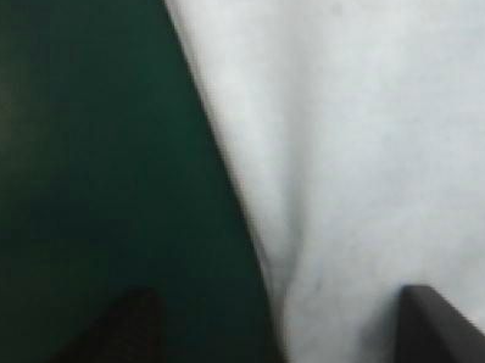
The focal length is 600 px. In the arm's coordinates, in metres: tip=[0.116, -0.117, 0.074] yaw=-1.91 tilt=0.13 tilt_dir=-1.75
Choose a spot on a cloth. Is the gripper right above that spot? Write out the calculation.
Cloth: pixel (436, 87)
Spot straight below the gripper: (286, 327)
Offset right in the image ≈ 0.029 m
Offset up in the image ≈ 0.047 m
Image right, in the arm's axes = (cos(yaw), sin(yaw)) = (cos(-1.91), sin(-1.91)) = (-0.333, -0.943)
Image up, in the arm's axes = (-sin(yaw), cos(yaw)) = (0.943, -0.333)
Move = offset right · image right + offset up · image up = 0.029 · (-0.333, -0.943) + 0.047 · (0.943, -0.333) = (0.035, -0.043) m
New position = tip + move = (0.116, -0.117) + (0.035, -0.043) = (0.151, -0.160) m
Length of the move = √(0.035² + (-0.043)²) = 0.055 m
Lined up (within 0.02 m)? 0.055 ≥ 0.02, so no
